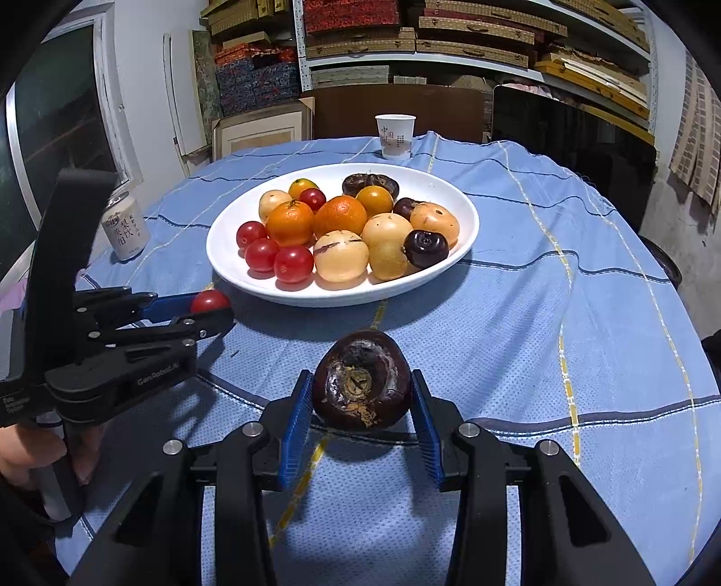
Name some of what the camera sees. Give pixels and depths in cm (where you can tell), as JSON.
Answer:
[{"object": "paper cup", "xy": [395, 135], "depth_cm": 42.1}, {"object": "white oval plate", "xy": [464, 198], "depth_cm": 25.2}, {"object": "dark purple fruit", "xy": [362, 378], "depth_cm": 10.9}, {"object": "red tomato", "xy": [209, 300], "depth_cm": 17.9}, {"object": "pale drink can", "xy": [123, 230]}]

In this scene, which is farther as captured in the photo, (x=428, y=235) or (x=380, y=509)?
(x=428, y=235)

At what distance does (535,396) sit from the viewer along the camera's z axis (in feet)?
0.456

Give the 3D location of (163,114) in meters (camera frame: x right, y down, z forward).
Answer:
(-1.042, -1.014, 0.900)

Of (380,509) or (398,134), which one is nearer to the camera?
(380,509)

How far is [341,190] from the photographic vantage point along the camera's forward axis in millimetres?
327

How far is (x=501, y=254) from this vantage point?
0.792ft

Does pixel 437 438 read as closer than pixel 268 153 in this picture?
Yes

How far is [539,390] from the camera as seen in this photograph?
0.141 metres

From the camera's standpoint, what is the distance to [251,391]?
0.159 meters

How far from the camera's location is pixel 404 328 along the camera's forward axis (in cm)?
18.8

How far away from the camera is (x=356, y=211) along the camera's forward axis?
217 mm

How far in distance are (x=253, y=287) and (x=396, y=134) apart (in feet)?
1.330

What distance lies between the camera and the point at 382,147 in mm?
455

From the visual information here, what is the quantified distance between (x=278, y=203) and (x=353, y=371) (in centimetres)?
20.5

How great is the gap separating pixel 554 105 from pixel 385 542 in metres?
2.749

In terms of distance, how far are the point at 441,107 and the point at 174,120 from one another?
138.5cm

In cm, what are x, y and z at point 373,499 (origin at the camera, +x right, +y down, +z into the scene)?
(0.5, 9.2, 11.0)
